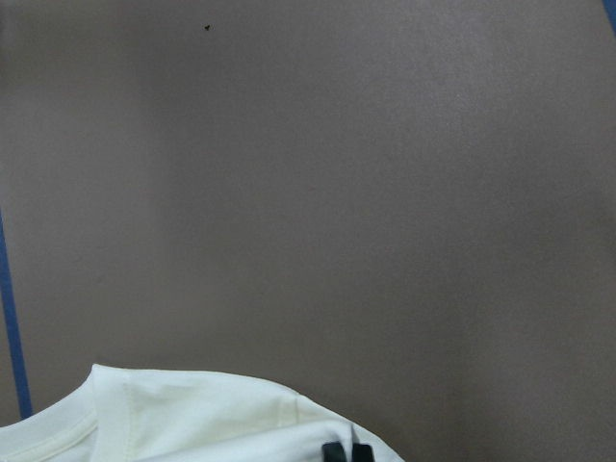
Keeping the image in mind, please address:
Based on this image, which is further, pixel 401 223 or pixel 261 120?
pixel 261 120

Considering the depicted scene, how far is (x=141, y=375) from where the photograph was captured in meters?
0.273

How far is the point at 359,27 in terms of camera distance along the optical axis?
0.846 ft

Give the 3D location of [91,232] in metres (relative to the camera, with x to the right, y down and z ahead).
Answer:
(-0.143, 0.002, 0.293)

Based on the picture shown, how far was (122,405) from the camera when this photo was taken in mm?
272

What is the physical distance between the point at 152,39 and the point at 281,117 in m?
0.108

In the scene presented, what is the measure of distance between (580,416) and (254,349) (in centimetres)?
17.0

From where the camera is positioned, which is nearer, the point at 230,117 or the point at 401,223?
the point at 401,223

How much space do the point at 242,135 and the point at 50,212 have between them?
146mm

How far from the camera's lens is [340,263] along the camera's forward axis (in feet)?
0.818

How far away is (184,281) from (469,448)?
0.183 meters

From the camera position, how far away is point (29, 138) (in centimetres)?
31.3

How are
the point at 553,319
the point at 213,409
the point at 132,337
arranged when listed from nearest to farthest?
the point at 553,319
the point at 213,409
the point at 132,337

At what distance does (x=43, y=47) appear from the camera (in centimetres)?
31.6

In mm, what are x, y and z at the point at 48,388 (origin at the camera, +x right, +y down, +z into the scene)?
(-171, 104, 291)

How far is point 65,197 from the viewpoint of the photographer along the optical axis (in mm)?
301

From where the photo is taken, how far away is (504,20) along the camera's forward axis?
0.238 metres

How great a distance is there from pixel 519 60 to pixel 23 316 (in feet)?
1.133

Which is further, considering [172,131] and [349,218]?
[172,131]

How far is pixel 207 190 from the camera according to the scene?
274 millimetres

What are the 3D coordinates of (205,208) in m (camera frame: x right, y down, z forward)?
(-0.064, -0.013, 0.273)

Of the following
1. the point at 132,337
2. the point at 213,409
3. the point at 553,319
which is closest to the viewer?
the point at 553,319

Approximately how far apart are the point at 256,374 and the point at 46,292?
0.157 meters
